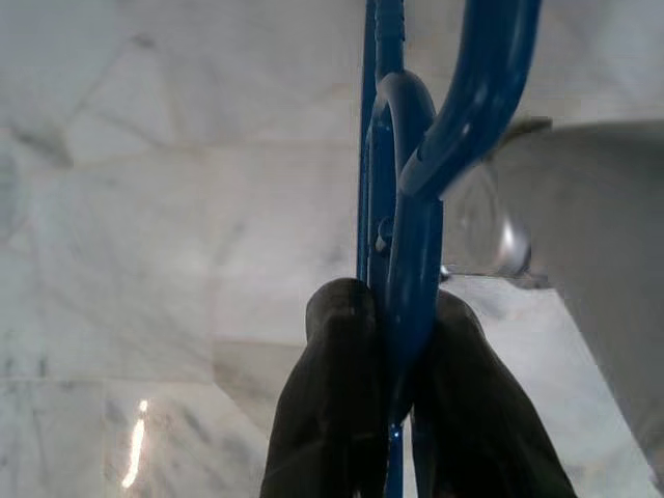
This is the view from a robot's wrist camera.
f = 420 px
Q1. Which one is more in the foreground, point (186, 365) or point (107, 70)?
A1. Point (107, 70)

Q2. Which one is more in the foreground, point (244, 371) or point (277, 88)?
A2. Point (277, 88)

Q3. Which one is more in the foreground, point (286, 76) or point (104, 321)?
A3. Point (286, 76)

